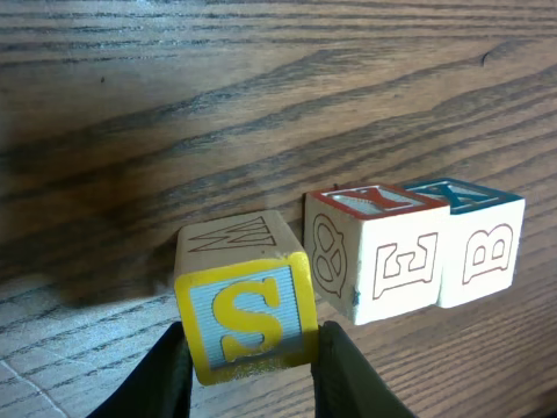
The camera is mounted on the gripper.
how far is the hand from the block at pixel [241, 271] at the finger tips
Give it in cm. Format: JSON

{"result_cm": 2.5}

